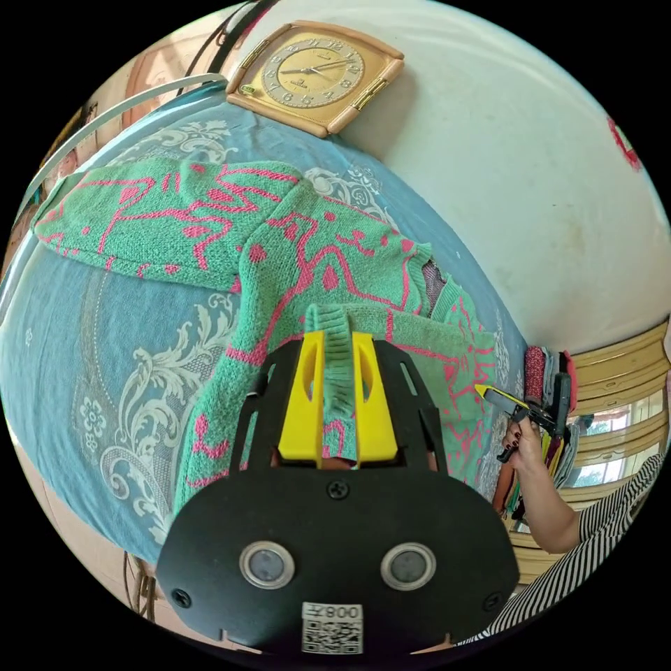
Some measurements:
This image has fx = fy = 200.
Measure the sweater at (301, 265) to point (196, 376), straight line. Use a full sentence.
The actual distance between the sweater at (301, 265) and point (196, 376) is close to 7.0 inches.
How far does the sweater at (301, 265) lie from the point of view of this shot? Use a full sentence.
The picture puts the sweater at (301, 265) at a depth of 9.2 inches.
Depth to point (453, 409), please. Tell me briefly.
Point (453, 409) lies at roughly 13.1 inches from the camera.
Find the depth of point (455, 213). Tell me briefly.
Point (455, 213) is at a depth of 22.4 inches.
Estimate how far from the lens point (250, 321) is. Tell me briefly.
Point (250, 321) is at a depth of 6.9 inches.
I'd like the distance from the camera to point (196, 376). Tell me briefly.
The picture puts point (196, 376) at a depth of 6.8 inches.
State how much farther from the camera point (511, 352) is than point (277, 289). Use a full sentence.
From the viewpoint, point (511, 352) is farther than point (277, 289) by approximately 23.2 inches.
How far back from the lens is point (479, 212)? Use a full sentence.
In this image, the depth of point (479, 212) is roughly 20.6 inches.
